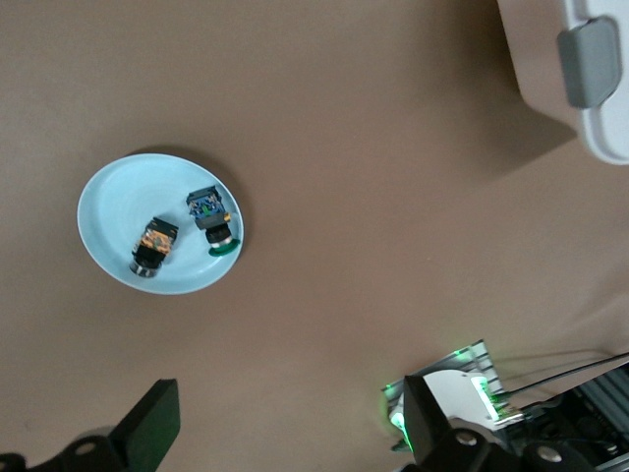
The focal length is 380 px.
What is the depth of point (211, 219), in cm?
44.0
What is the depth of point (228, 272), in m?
0.514
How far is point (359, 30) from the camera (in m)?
0.394
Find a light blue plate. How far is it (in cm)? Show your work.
Location: (141, 187)
Endpoints: (78, 223), (242, 223)
Span in pixels = 242 - 78 = 164 px
Physical span ≈ 18.7 cm
Depth = focal length * physical span / span in pixels = 380 * 18.7 / 164 = 43.3 cm
